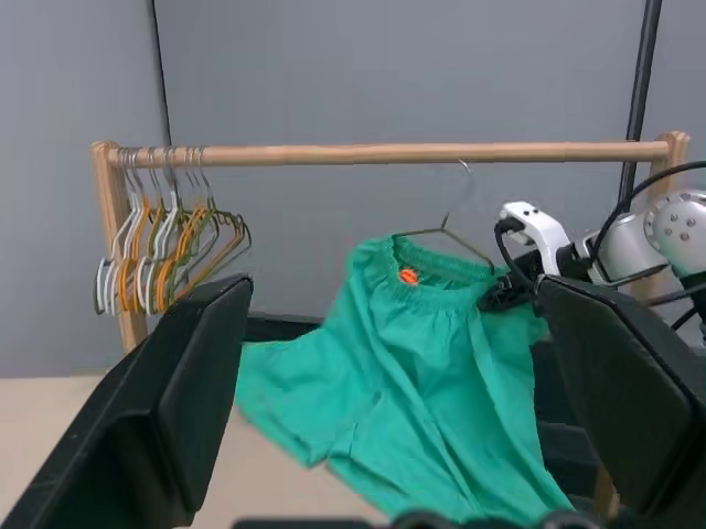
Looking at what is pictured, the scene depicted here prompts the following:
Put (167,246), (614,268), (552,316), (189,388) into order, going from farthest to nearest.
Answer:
(167,246)
(614,268)
(552,316)
(189,388)

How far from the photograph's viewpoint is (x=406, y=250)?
53.6 centimetres

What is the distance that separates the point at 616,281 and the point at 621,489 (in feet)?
1.207

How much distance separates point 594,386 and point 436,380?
0.424m

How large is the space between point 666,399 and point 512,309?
41.6 centimetres

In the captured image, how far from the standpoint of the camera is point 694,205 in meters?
0.333

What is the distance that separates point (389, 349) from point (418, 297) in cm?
7.1

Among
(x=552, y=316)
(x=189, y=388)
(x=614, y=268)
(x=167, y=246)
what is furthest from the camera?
(x=167, y=246)

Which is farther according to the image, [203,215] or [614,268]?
[203,215]

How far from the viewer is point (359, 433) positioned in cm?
46.4

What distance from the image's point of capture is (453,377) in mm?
487

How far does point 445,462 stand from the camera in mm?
425

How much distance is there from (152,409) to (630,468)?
0.076m

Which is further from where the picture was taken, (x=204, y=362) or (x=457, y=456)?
(x=457, y=456)

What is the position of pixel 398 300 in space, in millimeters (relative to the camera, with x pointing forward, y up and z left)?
(523, -42, -56)

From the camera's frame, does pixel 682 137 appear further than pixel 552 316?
Yes

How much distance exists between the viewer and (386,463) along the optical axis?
0.431m

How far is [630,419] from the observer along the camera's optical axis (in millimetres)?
71

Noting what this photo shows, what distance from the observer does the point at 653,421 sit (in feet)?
0.217

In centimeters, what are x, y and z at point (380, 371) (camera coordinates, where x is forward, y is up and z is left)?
(51.5, -12.6, -3.3)

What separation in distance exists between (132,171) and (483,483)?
0.570 metres

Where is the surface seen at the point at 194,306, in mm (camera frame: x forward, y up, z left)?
(78, -7, 28)

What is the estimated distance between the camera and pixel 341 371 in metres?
0.531
